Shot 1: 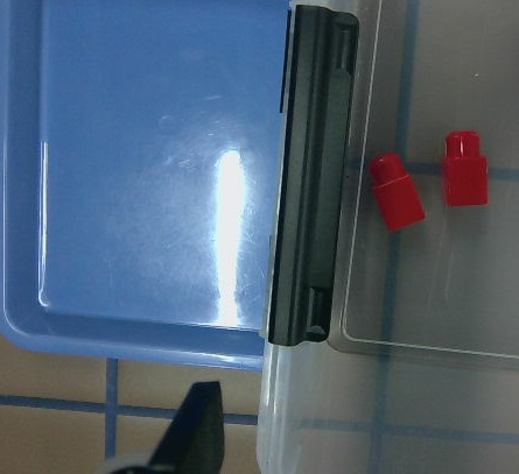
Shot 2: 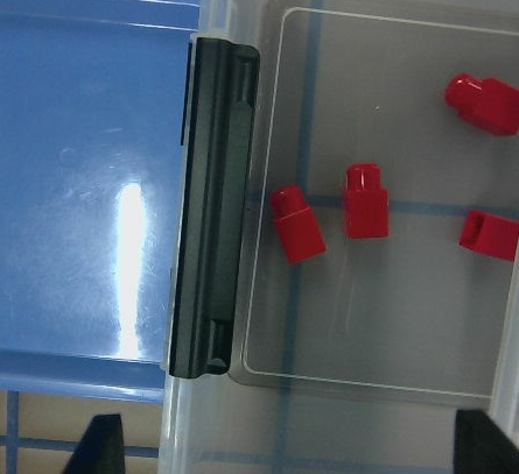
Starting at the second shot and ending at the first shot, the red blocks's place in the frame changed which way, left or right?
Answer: right
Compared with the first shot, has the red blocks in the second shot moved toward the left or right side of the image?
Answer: left
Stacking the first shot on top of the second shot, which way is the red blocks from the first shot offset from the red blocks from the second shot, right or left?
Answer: right
